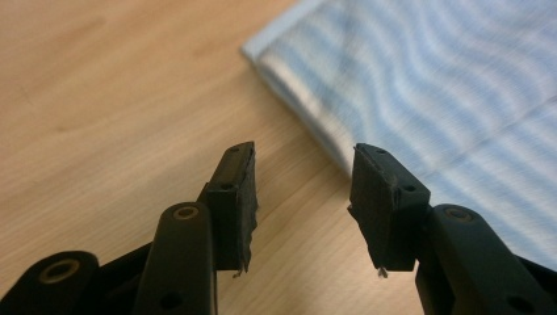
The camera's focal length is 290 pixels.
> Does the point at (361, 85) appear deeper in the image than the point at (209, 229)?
yes
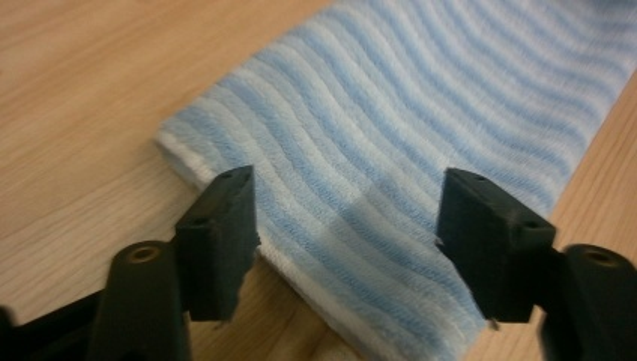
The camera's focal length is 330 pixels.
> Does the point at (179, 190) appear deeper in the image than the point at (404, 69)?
no
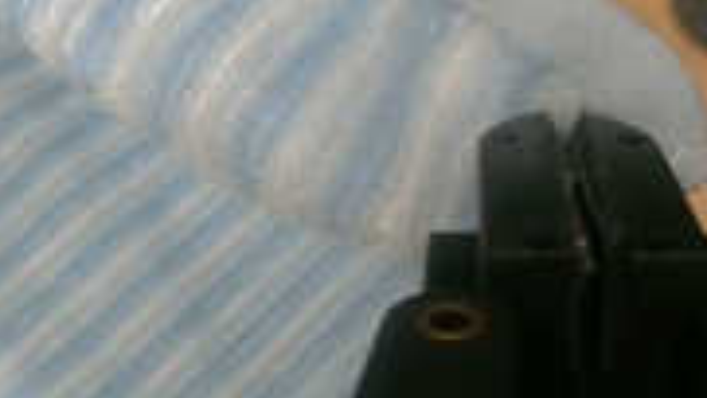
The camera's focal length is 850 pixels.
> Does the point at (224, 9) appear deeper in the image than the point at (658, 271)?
yes
